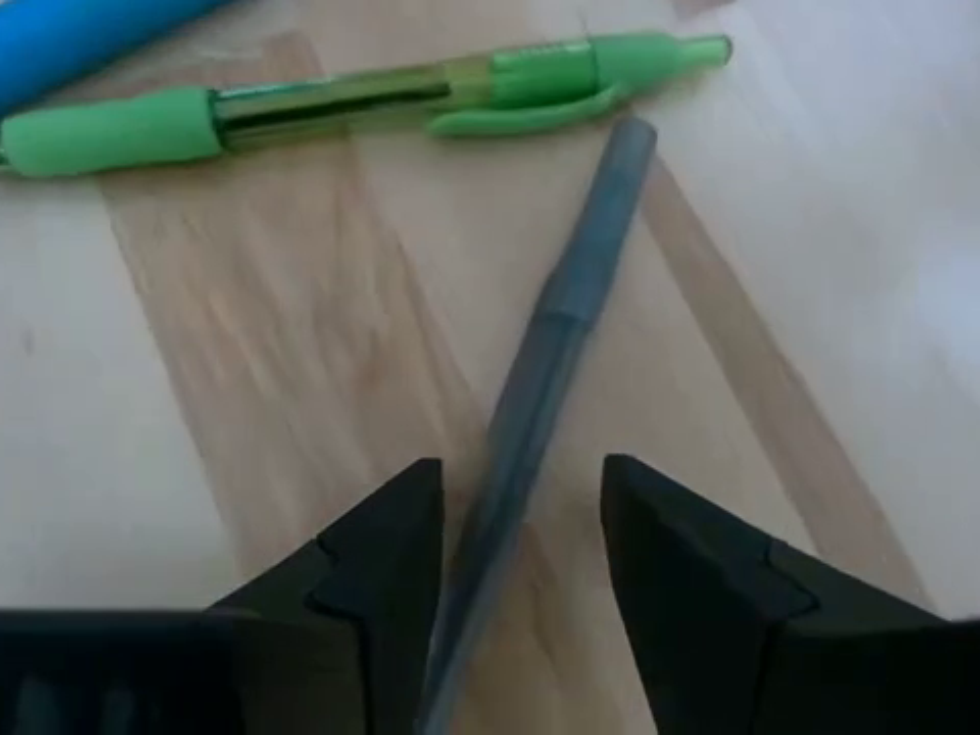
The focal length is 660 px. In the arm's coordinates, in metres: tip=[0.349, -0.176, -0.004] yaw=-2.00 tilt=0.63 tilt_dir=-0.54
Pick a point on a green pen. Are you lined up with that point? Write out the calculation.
Green pen: at (337, 113)
Going straight down, the gripper lands at: (524, 490)
Gap right in the picture ≈ -0.034 m
Gap up in the picture ≈ 0.068 m
Picture right, in the arm's axes = (cos(yaw), sin(yaw)) = (cos(-2.00), sin(-2.00)) = (-0.416, -0.909)
Picture up, in the arm's axes = (-sin(yaw), cos(yaw)) = (0.909, -0.416)
Move = gap right · picture right + gap up · picture up = -0.034 · (-0.416, -0.909) + 0.068 · (0.909, -0.416) = (0.076, 0.003) m
Target = tip + move = (0.349, -0.176) + (0.076, 0.003) = (0.425, -0.173) m
Length of the move = √(0.076² + 0.003²) = 0.076 m
Lined up (within 0.02 m)? 0.076 ≥ 0.02, so no
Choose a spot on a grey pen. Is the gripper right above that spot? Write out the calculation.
Grey pen: at (554, 350)
Going straight down, the gripper lands at: (524, 490)
Gap right in the picture ≈ 0.005 m
Gap up in the picture ≈ 0.024 m
Picture right, in the arm's axes = (cos(yaw), sin(yaw)) = (cos(-2.00), sin(-2.00)) = (-0.416, -0.909)
Picture up, in the arm's axes = (-sin(yaw), cos(yaw)) = (0.909, -0.416)
Move = gap right · picture right + gap up · picture up = 0.005 · (-0.416, -0.909) + 0.024 · (0.909, -0.416) = (0.020, -0.015) m
Target = tip + move = (0.349, -0.176) + (0.020, -0.015) = (0.369, -0.191) m
Length of the move = √(0.020² + (-0.015)²) = 0.025 m
Lined up (within 0.02 m)? 0.025 ≥ 0.02, so no
